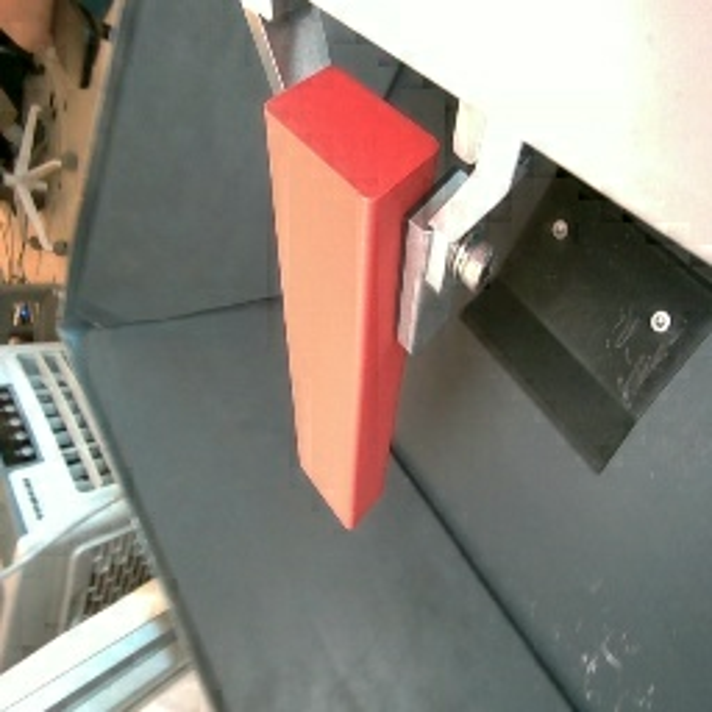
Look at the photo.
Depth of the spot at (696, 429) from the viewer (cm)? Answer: Roughly 26.8 cm.
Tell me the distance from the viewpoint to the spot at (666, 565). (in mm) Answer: Roughly 281 mm.
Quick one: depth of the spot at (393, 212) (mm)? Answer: Roughly 104 mm.
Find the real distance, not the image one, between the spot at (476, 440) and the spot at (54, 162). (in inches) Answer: Roughly 116.7 in.
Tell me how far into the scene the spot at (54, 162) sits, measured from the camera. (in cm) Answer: Roughly 251.1 cm.
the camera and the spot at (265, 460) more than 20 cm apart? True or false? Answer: True.
